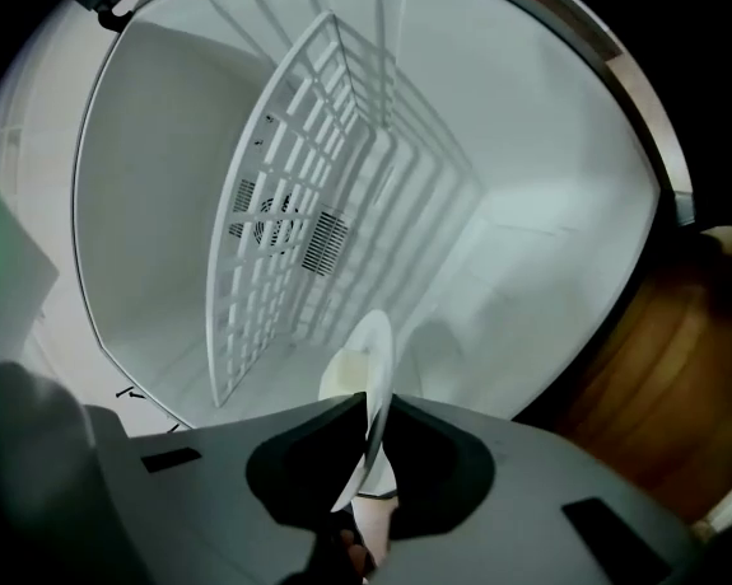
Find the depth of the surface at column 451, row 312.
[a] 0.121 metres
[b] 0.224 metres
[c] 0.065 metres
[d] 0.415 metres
b
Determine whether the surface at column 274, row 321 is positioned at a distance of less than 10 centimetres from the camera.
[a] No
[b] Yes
a
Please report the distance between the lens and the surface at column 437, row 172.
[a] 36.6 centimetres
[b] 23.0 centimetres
b
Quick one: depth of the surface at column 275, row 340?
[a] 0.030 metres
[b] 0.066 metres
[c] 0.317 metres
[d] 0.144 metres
c
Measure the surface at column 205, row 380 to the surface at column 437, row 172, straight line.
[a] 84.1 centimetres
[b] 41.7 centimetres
b
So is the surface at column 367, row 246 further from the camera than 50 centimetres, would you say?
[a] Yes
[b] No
b
